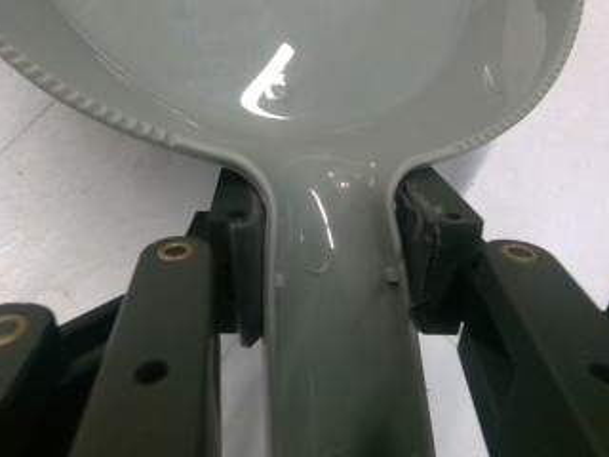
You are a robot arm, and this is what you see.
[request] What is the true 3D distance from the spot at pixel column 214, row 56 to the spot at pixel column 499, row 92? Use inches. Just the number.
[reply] 3.0
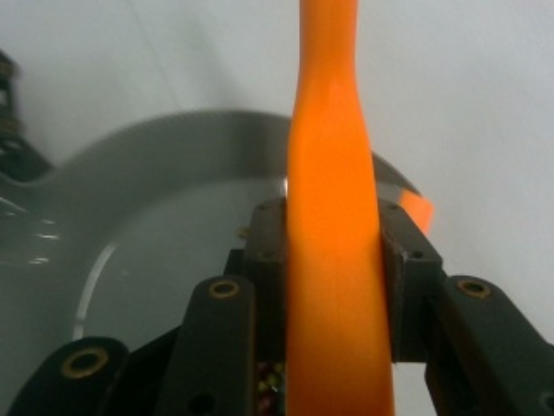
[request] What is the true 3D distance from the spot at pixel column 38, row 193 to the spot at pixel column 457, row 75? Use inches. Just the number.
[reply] 8.6
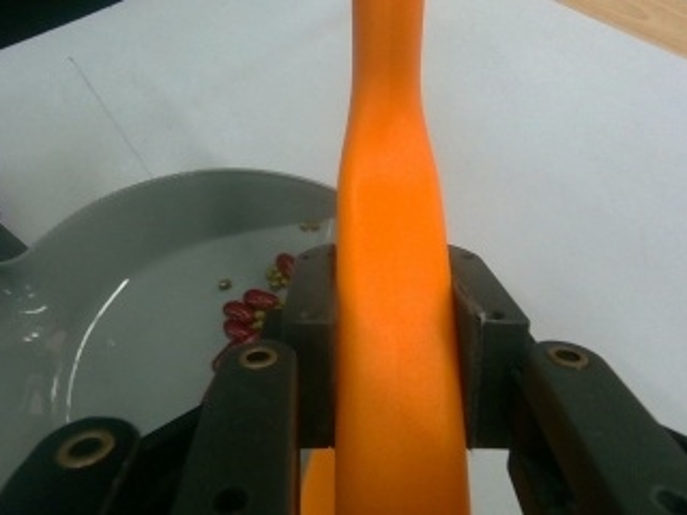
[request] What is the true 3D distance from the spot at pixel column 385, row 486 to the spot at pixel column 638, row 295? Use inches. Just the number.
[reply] 7.0
